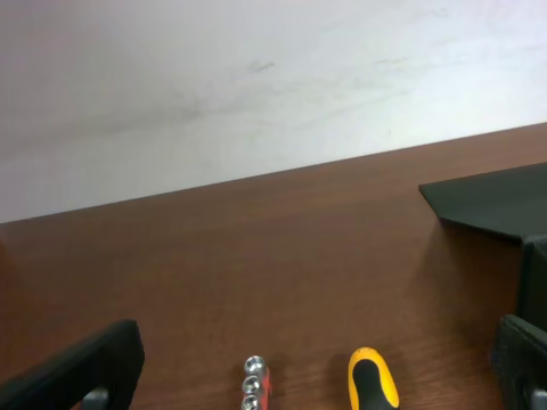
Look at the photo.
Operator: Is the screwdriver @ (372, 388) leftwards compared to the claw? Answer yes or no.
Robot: No.
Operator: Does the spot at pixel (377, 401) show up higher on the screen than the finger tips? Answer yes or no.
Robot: No.
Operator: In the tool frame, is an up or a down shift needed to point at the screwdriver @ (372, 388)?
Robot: Down.
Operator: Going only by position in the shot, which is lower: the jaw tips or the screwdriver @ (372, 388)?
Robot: The screwdriver @ (372, 388).
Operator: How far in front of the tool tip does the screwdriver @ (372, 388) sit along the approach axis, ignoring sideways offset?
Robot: Approximately 0.086 m.
